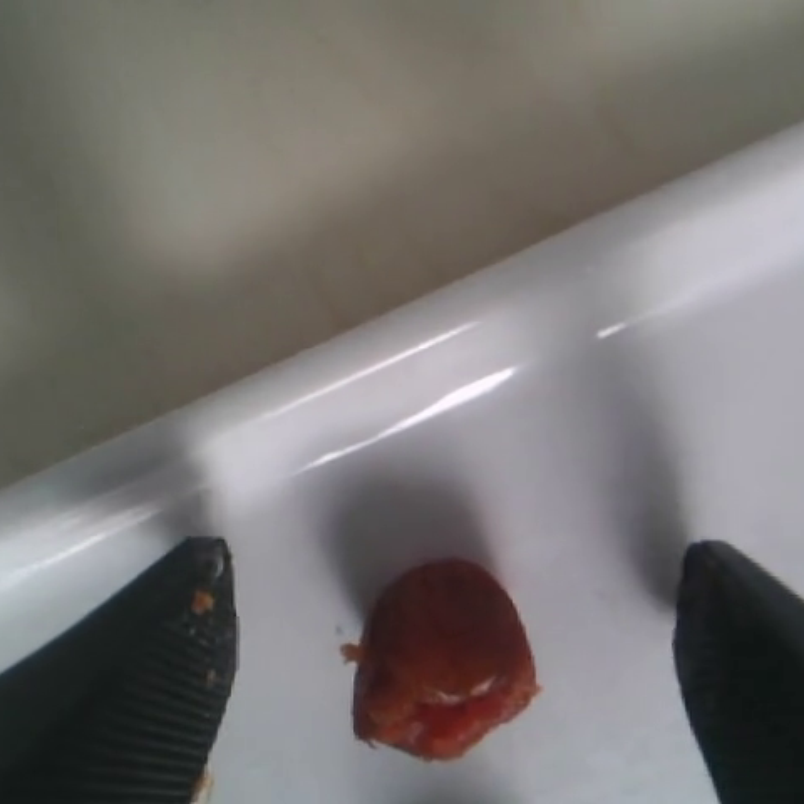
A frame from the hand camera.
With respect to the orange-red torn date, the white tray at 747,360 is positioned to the right in the frame.
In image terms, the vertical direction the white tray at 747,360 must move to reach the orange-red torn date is down.
